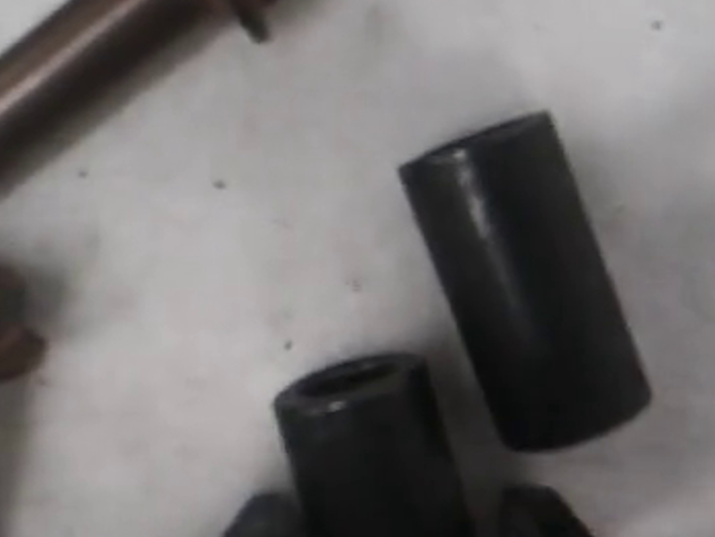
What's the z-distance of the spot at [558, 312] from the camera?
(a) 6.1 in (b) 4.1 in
(b) 4.1 in
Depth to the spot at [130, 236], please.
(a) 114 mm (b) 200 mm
(a) 114 mm
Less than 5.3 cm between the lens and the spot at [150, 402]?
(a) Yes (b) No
(b) No
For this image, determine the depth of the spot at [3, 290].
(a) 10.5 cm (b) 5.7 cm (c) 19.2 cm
(a) 10.5 cm
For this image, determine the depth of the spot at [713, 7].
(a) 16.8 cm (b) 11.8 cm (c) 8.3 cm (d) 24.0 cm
(b) 11.8 cm
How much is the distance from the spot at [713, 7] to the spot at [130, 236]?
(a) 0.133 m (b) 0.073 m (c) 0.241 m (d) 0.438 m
(b) 0.073 m
